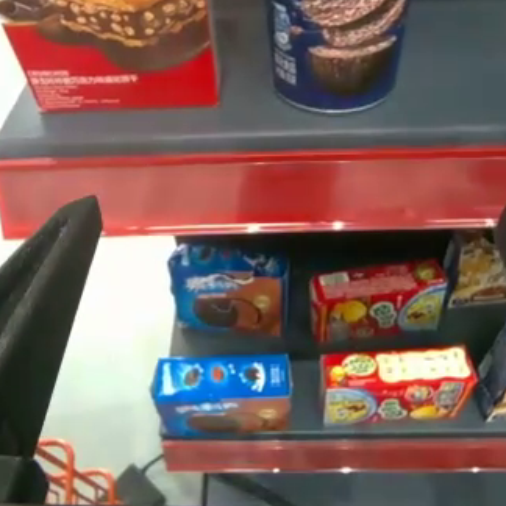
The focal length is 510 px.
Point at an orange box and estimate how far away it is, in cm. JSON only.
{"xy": [408, 383], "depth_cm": 46.0}
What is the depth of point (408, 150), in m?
0.23
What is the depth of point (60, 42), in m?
0.22
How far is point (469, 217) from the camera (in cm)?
23.9
